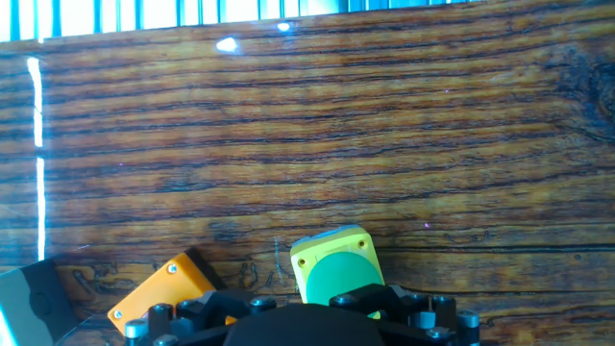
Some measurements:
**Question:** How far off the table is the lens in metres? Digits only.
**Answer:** 0.422

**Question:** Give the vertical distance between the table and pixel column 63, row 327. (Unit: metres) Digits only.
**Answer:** 0.023

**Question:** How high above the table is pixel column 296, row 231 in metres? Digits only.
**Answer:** 0.000

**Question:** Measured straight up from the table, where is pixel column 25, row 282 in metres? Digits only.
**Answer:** 0.046

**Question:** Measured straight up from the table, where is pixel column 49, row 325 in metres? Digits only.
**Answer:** 0.040

